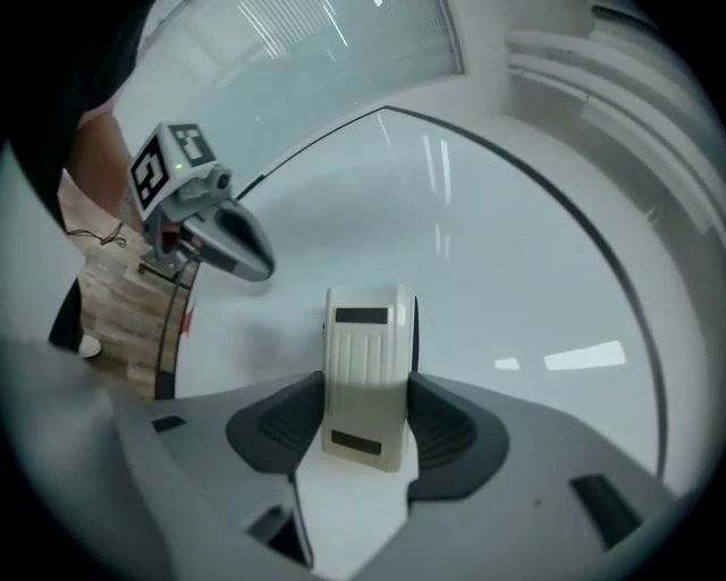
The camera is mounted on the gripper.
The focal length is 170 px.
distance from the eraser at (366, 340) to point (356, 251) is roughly 14.4 cm
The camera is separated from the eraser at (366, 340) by 9.2 cm.
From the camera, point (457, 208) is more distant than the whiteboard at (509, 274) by 5.0 cm.
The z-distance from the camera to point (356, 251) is 21.3 cm.
